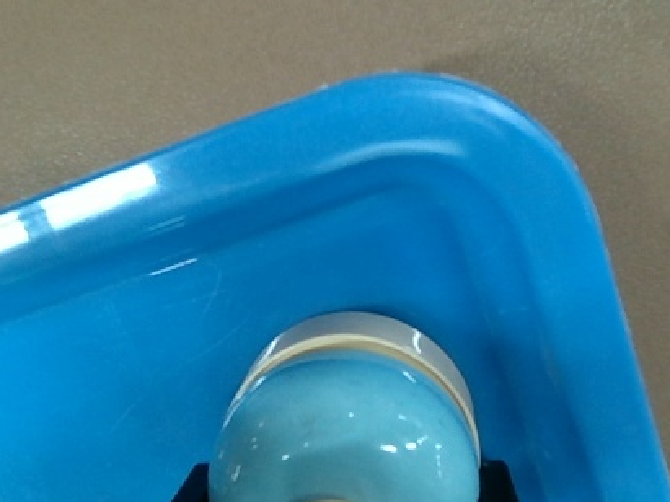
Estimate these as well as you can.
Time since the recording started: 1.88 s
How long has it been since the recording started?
It has been 1.88 s since the recording started.
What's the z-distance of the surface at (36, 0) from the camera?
146 mm
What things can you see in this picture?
A blue tray, a shiny light blue dome with a pale rim, black gripper tips and a brown surface.
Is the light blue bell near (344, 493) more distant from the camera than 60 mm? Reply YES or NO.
YES
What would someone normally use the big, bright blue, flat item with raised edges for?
It is normally used for holding or carrying things.
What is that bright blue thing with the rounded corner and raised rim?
It is a glossy blue tray.
